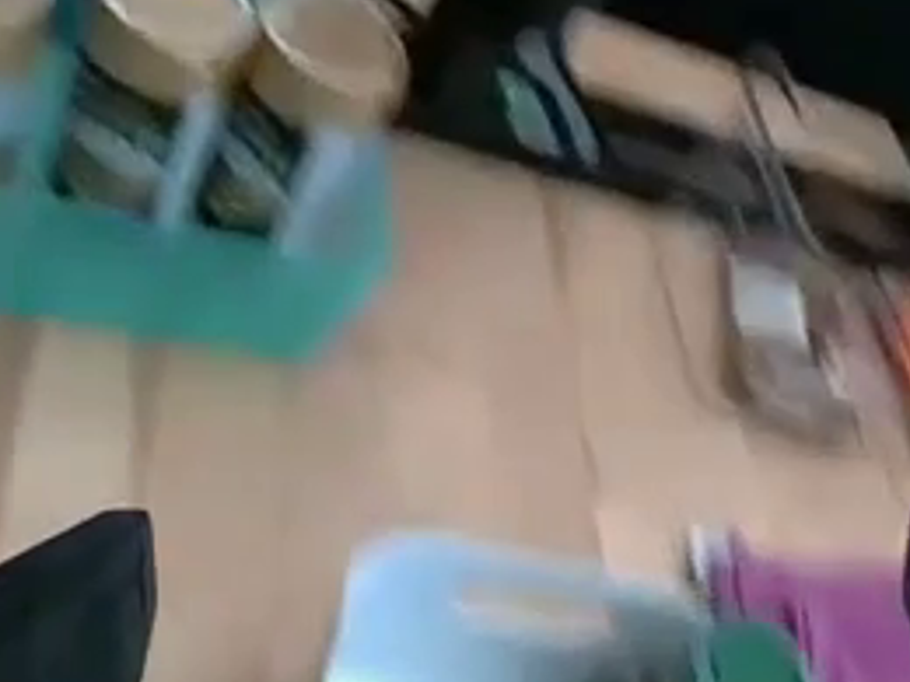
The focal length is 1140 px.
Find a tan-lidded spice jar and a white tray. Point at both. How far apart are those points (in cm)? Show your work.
Tan-lidded spice jar: pixel (169, 22), depth ≈ 38.4 cm
White tray: pixel (481, 631), depth ≈ 36.7 cm
Gap in the image plane ≈ 22.7 cm
Depth gap = 38.4 - 36.7 = 1.7 cm
Straight-line distance = √(gap in the image plane² + depth gap²) = √(22.7² + 1.7²) = 22.8 cm
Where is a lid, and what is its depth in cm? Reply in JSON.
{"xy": [750, 673], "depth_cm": 31.1}
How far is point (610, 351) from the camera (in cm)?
55.2
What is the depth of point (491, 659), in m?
0.378
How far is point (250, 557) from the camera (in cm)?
40.1
